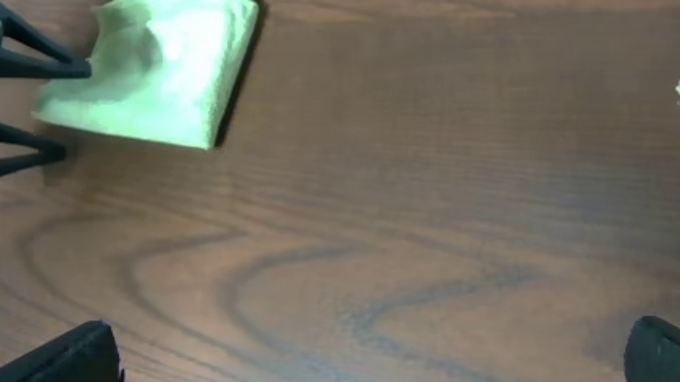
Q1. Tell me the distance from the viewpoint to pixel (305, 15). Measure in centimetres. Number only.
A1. 42.7

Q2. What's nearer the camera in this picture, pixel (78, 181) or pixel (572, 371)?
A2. pixel (572, 371)

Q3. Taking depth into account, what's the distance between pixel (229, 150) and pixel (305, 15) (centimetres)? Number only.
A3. 12.9

